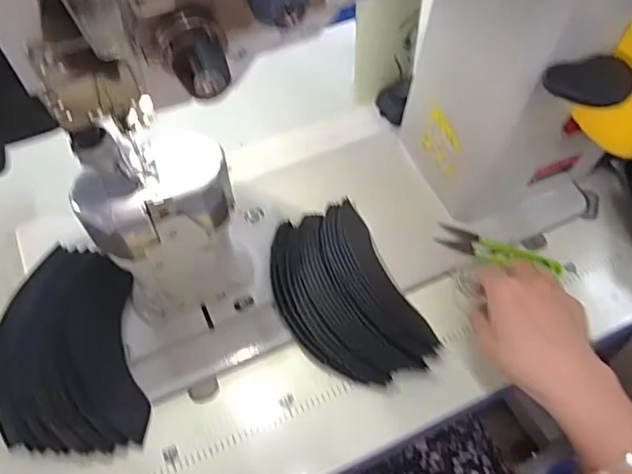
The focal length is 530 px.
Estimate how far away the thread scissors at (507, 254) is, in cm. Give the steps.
Edge pixels: (437, 238), (561, 278)
Actual span parallel to the image plane: about 12.6 cm
Apparent span = sqrt((561 - 437)^2 + (278 - 238)^2) = 130 px
Distance from the camera = focal length * actual span / apparent span = 530 * 12.6 / 130 = 51.4 cm
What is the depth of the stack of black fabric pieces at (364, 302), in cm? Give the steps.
Edge pixels: (283, 222), (385, 385)
Actual span parallel to the image plane: about 17.3 cm
Apparent span = sqrt((385 - 283)^2 + (385 - 222)^2) = 192 px
Distance from the camera = focal length * actual span / apparent span = 530 * 17.3 / 192 = 47.8 cm
